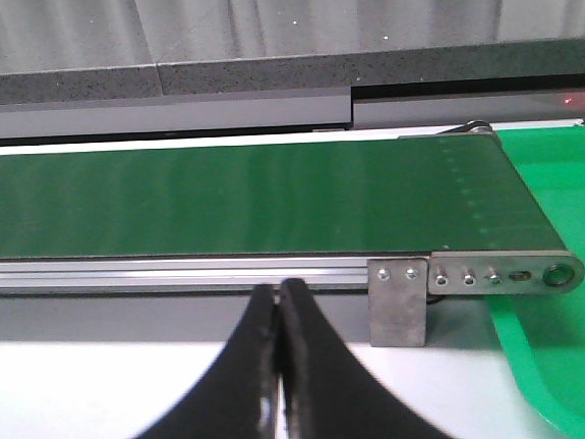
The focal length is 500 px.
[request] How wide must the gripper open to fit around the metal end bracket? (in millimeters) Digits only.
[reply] 33
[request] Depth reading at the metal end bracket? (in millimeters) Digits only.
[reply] 296
